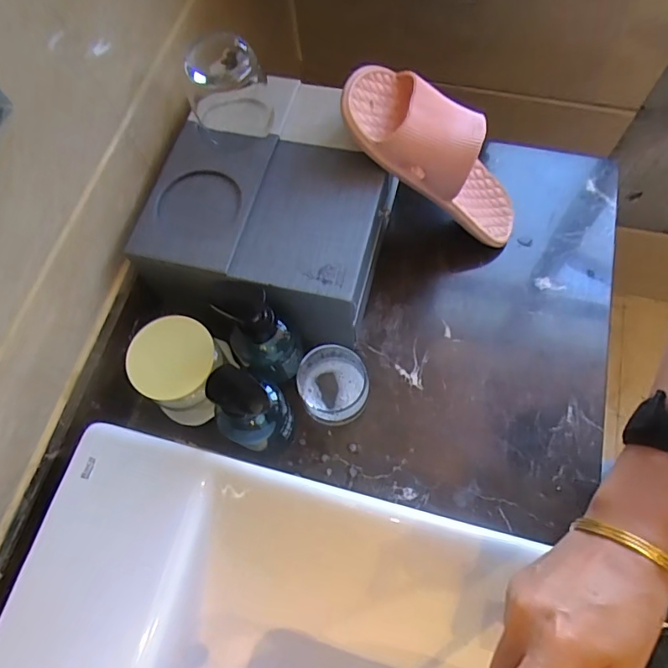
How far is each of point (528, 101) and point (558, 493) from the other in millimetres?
693

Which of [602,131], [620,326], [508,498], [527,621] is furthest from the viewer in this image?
[620,326]

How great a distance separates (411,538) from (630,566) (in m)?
0.16

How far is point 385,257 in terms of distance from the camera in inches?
23.54

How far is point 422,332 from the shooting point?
56.1 cm

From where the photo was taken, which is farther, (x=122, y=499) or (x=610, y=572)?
(x=122, y=499)

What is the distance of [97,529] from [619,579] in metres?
0.36

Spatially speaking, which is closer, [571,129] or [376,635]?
[376,635]

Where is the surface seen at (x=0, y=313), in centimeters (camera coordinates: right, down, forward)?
(-25.7, -1.6, 37.1)

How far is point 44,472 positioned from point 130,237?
22.8 cm

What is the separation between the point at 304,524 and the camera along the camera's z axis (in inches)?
15.08

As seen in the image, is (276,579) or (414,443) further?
(414,443)

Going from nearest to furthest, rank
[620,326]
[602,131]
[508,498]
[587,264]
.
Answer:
[508,498] < [587,264] < [602,131] < [620,326]

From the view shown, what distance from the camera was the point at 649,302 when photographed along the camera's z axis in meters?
1.26

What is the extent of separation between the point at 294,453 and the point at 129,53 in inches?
16.62

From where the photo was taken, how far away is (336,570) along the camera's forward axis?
1.266 ft

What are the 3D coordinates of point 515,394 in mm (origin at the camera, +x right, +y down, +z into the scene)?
(198, 66, 525)

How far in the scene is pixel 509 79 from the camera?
0.82 m

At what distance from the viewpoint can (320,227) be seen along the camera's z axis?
475 millimetres

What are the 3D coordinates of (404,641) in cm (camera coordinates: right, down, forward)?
(5.5, 23.9, 37.5)

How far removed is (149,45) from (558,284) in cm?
51.0

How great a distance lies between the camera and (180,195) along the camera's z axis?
19.34 inches

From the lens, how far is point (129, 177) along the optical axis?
474 mm
